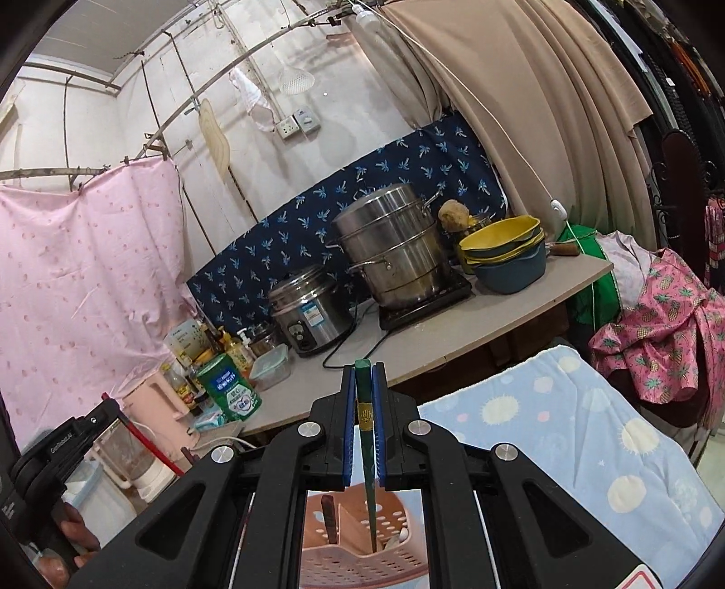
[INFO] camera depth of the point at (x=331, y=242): 1086 millimetres.
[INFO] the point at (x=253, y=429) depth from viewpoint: 655 millimetres.
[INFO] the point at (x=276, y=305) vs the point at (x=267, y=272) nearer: The point at (x=276, y=305).
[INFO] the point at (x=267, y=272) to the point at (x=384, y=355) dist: 695 millimetres.
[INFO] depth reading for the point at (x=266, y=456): 61 millimetres.
